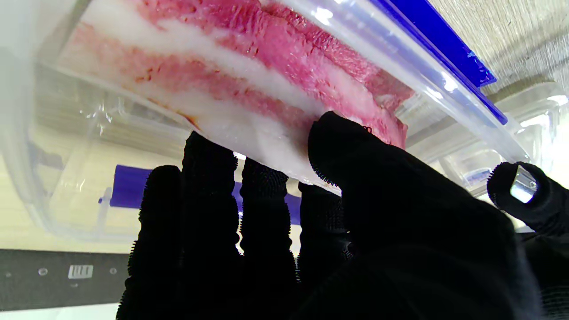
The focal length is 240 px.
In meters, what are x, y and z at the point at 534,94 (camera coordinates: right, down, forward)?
(0.186, -0.048, 0.170)

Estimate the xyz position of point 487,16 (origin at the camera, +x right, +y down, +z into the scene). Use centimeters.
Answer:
(10.8, -7.4, 12.2)

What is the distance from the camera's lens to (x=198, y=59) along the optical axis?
90mm

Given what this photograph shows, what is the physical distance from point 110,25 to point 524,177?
177mm

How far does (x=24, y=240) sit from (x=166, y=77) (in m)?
0.320

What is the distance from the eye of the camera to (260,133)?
0.322 feet

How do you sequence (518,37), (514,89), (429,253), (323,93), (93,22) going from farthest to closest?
(514,89), (518,37), (323,93), (93,22), (429,253)

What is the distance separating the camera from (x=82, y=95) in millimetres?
126

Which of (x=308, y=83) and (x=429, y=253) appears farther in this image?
(x=308, y=83)

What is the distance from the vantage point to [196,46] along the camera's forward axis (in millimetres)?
89

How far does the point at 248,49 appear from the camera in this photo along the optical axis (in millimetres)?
94

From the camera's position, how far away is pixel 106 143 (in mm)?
158

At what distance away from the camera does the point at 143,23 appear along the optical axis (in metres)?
0.083

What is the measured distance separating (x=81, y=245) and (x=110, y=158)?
0.208 m

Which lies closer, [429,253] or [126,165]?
[429,253]

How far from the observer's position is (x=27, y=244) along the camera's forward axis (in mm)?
276

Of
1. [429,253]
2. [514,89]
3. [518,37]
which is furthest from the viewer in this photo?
[514,89]

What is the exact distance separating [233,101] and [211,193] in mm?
37

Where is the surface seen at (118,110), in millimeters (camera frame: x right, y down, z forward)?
(-89, -29, 137)

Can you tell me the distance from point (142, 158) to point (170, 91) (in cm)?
10.4

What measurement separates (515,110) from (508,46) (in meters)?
0.064

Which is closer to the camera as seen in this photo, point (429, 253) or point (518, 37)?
point (429, 253)

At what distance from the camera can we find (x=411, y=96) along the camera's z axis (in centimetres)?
16.0
